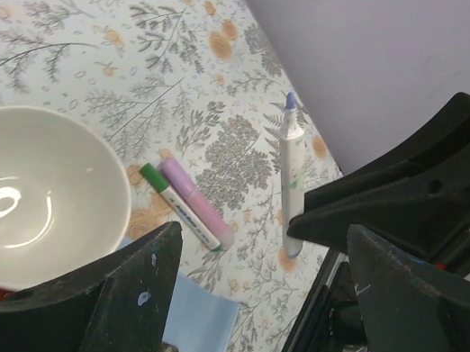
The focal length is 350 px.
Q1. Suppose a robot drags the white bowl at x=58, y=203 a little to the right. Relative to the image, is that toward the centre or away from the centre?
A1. toward the centre

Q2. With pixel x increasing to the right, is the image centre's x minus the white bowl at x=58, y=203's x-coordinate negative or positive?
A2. positive

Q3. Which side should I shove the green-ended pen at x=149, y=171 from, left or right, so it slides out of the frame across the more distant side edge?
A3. left

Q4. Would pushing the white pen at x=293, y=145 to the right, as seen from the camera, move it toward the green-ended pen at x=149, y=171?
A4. no

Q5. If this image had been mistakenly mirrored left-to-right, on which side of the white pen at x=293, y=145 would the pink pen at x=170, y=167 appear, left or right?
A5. right

